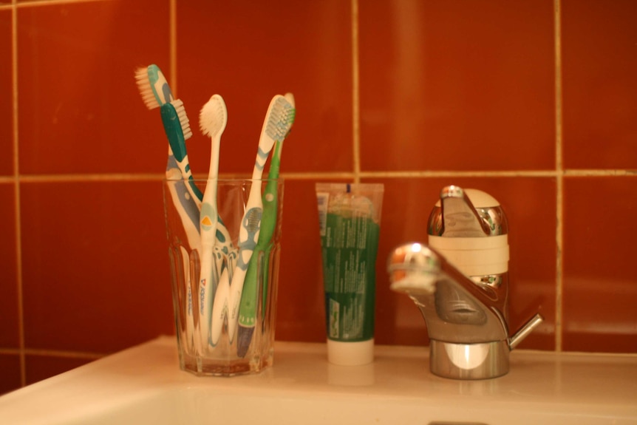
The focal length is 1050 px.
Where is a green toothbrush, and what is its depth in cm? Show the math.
Location: (261, 246)
Endpoints: (241, 355), (290, 93)
Size in the image = sqrt((290 - 241)^2 + (355 - 93)^2) = 267 px
True size ≈ 17.2 cm
Depth = focal length * true size / size in the image = 1050 * 17.2 / 267 = 67.6 cm
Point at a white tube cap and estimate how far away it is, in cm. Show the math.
Location: (350, 352)
Endpoints: (327, 352), (373, 352)
Size in the image = 373 - 327 = 46 px
True size ≈ 3.1 cm
Depth = focal length * true size / size in the image = 1050 * 3.1 / 46 = 70.8 cm
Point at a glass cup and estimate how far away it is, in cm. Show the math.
Location: (224, 272)
Endpoints: (222, 179), (225, 375)
Size in the image = sqrt((225 - 222)^2 + (375 - 179)^2) = 196 px
True size ≈ 12.7 cm
Depth = focal length * true size / size in the image = 1050 * 12.7 / 196 = 68.0 cm
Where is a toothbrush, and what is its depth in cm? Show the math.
Location: (177, 186)
Endpoints: (153, 64), (197, 346)
Size in the image = sqrt((197 - 153)^2 + (346 - 64)^2) = 285 px
True size ≈ 18.4 cm
Depth = focal length * true size / size in the image = 1050 * 18.4 / 285 = 67.8 cm
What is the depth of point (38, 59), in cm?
80.7
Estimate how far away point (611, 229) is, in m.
0.706
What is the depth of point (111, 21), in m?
0.791
